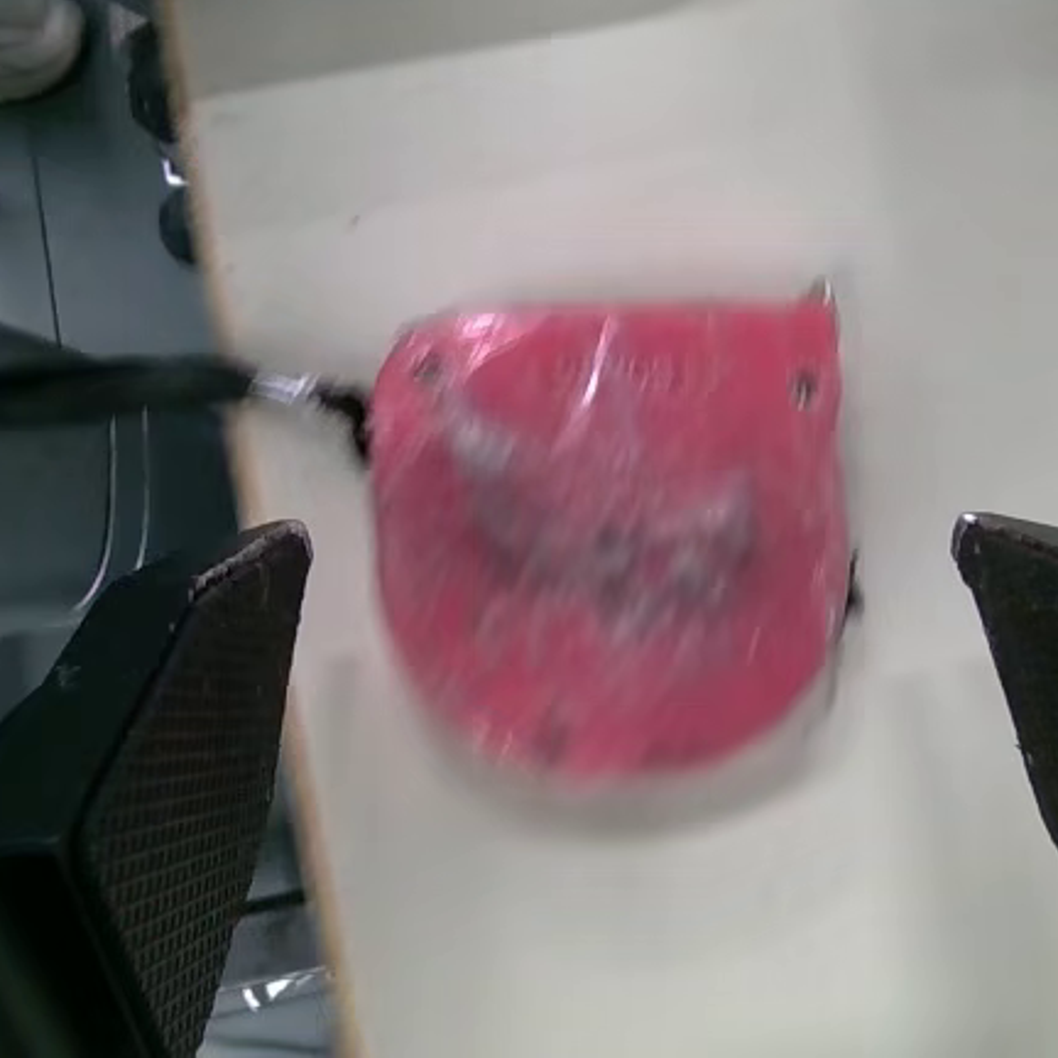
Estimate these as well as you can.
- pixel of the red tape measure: (613, 532)
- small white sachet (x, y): Not in this picture
